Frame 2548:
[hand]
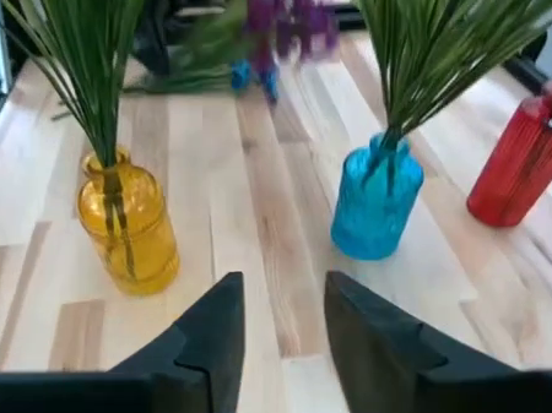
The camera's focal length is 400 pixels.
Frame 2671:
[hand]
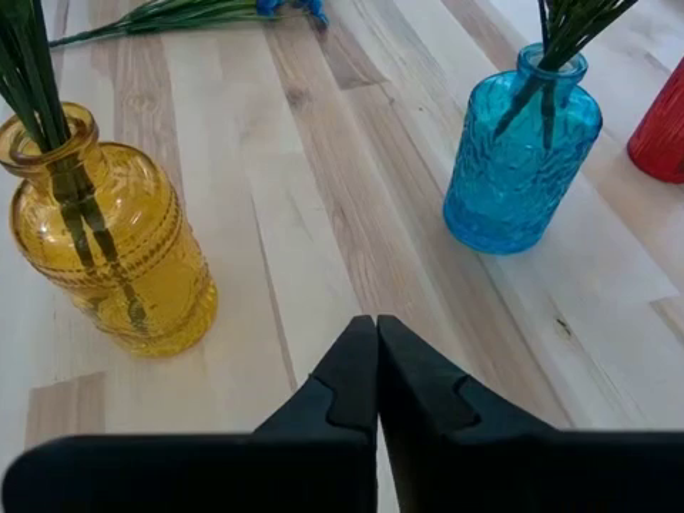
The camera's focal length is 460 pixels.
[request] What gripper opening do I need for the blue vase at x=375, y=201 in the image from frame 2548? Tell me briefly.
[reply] About 6.1 cm across.
